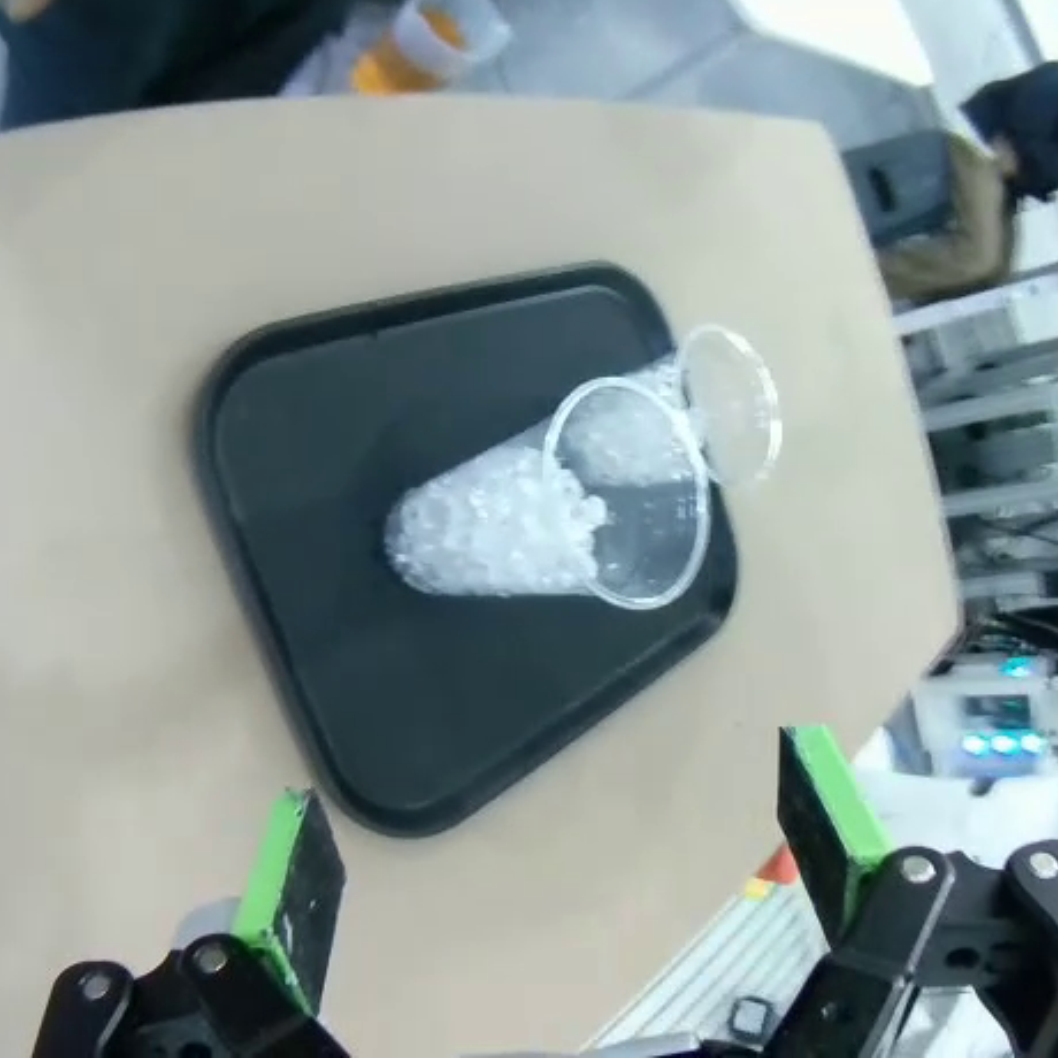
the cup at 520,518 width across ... 3.1 inches
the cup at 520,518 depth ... 13.0 inches
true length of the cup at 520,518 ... 5.1 inches
